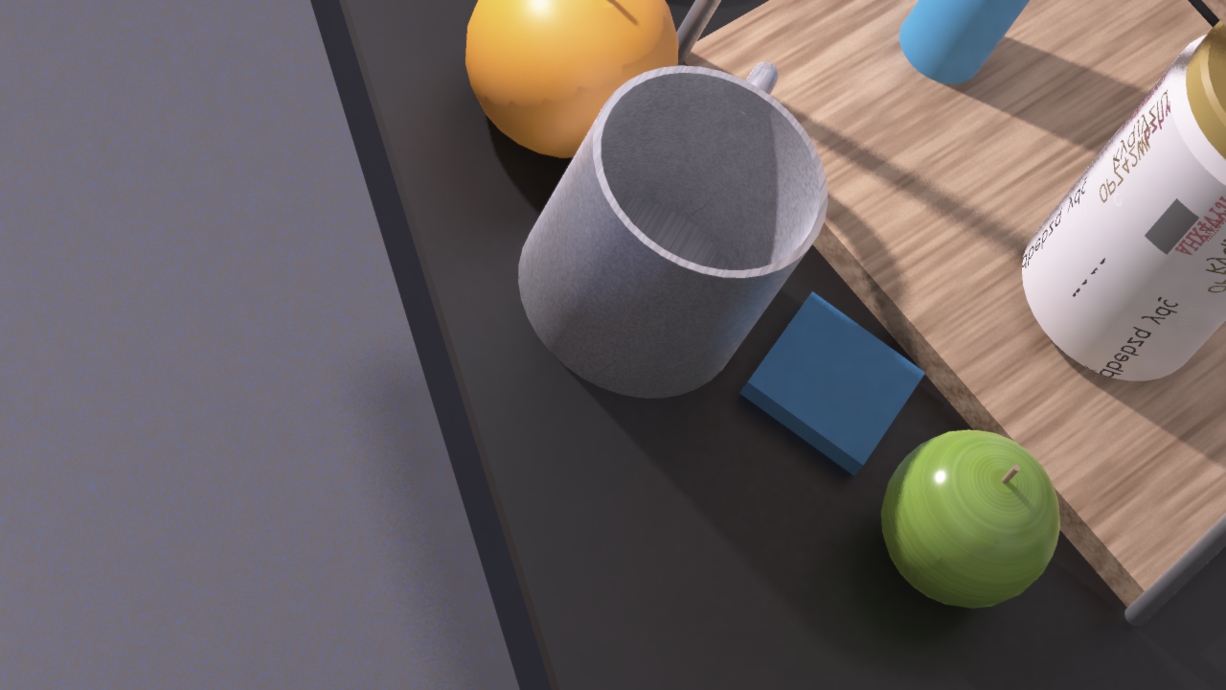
What is the length of the mug @ column 692, row 200 at its widest or tallest, whichever is longer? Reply in plain English. It's 0.13 metres long.
Please give distance of the mug @ column 692, row 200 from the tile @ column 832, row 383. Reply in plain English. Approximately 0.09 metres.
Estimate the mug @ column 692, row 200's real width, not how big it looks in the image. Reply in plain English. Around 0.09 metres across.
To grasp the tile @ column 832, row 383, what opening width is needed? Reply in plain English. Roughly 0.05 metres.
